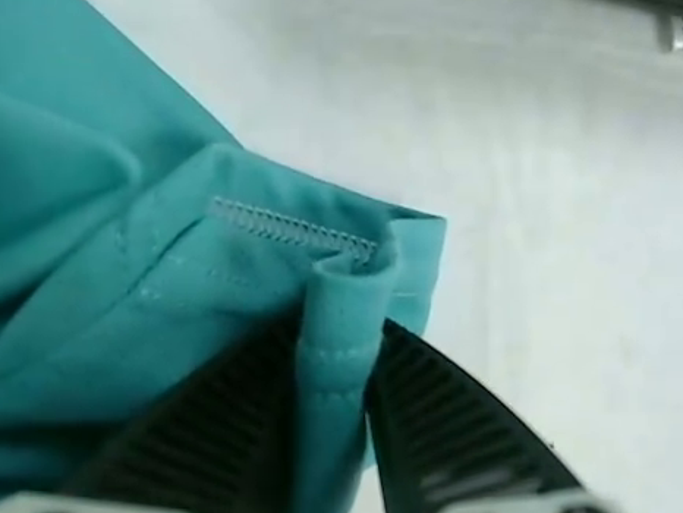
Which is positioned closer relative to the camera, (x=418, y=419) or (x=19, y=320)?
(x=418, y=419)

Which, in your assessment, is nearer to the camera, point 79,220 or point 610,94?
point 79,220

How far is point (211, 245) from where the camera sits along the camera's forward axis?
0.438 ft

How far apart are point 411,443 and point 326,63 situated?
0.307 feet

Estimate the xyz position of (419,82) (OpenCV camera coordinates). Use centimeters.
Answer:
(1.9, -4.2, 15.6)

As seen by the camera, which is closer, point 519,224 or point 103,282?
point 103,282

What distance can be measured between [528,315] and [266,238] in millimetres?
64

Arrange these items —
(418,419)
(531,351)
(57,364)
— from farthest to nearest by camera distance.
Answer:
(531,351) → (57,364) → (418,419)

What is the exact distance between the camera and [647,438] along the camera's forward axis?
154mm

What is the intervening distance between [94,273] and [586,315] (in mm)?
109

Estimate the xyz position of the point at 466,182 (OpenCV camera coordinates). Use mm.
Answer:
(30, -18, 155)

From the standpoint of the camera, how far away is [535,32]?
0.533 feet

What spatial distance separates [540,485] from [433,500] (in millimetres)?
14

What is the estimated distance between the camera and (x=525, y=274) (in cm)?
15.4

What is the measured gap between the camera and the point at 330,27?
0.155 meters

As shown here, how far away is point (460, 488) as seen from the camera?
8.5 cm

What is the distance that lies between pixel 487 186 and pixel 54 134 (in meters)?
0.094

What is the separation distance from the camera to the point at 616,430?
6.02 inches

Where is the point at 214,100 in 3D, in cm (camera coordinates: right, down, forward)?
(-2.8, -3.5, 14.8)

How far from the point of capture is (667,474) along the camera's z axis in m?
0.154

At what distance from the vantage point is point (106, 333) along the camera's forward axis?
0.419ft

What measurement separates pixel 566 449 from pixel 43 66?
0.457 feet

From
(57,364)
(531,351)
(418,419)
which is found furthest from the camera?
(531,351)
